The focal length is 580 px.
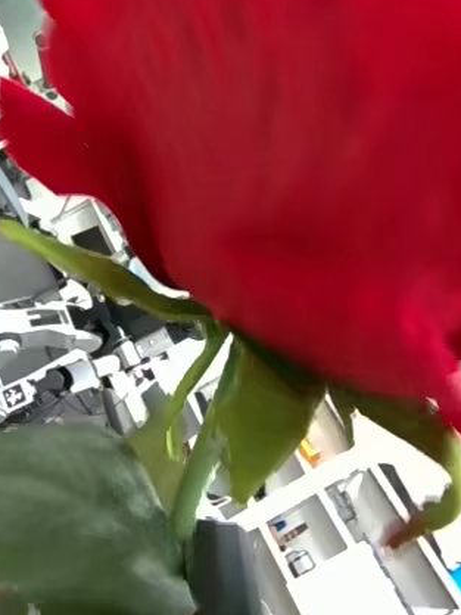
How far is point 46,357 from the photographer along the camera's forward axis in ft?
7.137

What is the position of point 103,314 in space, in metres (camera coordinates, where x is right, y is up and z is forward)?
(-0.508, -0.027, 2.298)

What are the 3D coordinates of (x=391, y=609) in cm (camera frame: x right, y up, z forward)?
(94.8, -179.6, 372.0)

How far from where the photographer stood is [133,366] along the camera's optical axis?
7.251 feet

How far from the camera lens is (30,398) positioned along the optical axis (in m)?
1.868

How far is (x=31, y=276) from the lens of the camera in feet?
17.511

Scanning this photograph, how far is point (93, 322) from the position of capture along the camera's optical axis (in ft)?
7.570

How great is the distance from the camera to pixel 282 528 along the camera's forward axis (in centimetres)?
462.9

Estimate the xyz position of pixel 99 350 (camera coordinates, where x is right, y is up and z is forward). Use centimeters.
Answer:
(-50.8, -16.3, 222.9)

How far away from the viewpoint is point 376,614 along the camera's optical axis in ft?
12.170

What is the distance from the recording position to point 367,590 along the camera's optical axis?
3797 millimetres

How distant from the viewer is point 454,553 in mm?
4187
